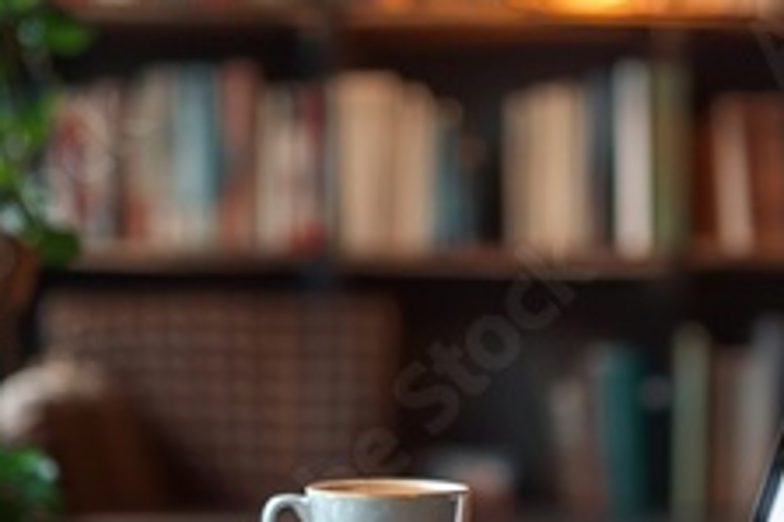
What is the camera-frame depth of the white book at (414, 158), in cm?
317.4
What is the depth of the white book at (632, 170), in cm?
317.0
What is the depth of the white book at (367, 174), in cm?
315.2
